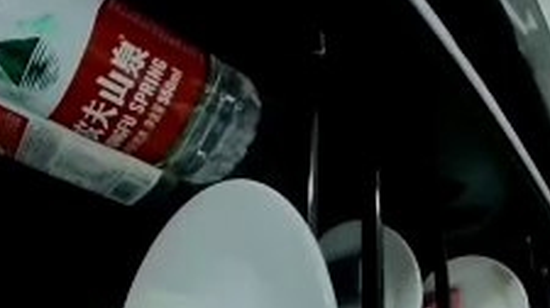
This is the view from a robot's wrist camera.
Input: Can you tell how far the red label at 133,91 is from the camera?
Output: 13.8 centimetres.
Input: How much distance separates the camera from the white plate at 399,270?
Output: 33.3 centimetres.
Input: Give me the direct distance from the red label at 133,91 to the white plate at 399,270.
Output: 28.6 centimetres.
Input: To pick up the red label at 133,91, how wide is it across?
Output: 4.7 centimetres.
